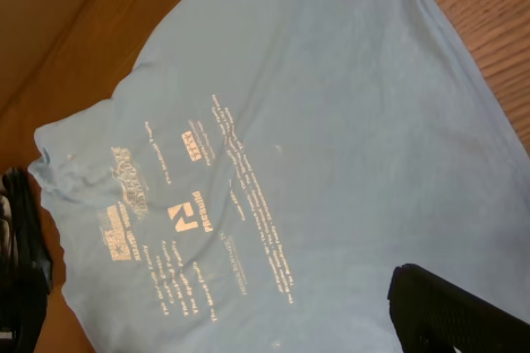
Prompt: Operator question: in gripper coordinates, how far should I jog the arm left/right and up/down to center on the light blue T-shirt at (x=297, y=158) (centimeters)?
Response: 8.6cm right; 10.8cm down

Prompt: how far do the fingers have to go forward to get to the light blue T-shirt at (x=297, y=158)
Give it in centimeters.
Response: 29.3cm

